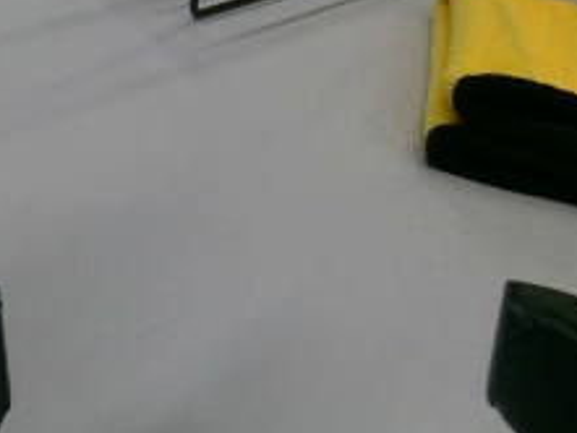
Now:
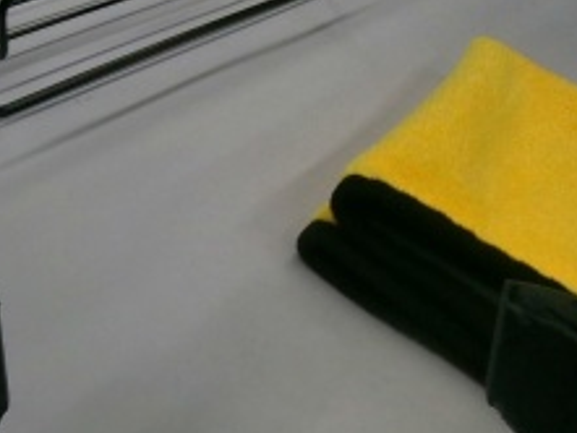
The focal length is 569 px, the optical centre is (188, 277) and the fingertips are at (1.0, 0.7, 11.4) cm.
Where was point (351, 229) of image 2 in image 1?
[477, 121]
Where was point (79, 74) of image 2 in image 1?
out of view
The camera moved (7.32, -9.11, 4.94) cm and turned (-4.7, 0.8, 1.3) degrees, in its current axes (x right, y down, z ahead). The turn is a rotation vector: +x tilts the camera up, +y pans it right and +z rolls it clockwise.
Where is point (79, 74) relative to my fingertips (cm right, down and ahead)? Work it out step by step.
In image 1: out of view, so can't triangulate
Depth: about 24.1 cm
Right of the camera = (x - centre x) * depth / focal length = (79 - 188) * 24.1 / 569 = -4.6 cm
Down from the camera = (y - centre y) * depth / focal length = (74 - 277) * 24.1 / 569 = -8.6 cm
From the fingertips = (right, down, depth) - fingertips = (-4.6, -8.6, 24.1) - (1.0, 0.7, 11.4) = (-5.6, -9.3, 12.7) cm
Between the fingers? no
